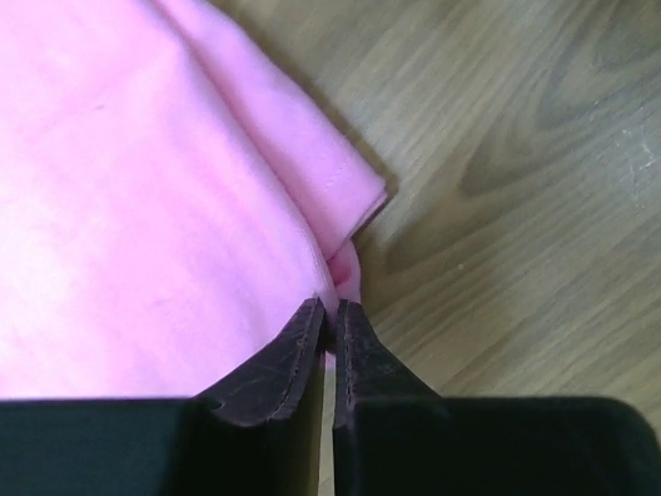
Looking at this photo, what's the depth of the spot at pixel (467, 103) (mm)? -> roughly 144 mm
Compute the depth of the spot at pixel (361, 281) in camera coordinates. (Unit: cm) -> roughly 16.8 cm
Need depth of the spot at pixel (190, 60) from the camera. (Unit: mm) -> roughly 136 mm
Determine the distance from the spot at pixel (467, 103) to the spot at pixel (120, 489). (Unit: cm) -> roughly 13.8 cm
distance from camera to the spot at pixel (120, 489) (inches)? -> roughly 1.2 in
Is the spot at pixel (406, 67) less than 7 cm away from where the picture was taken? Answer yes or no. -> no
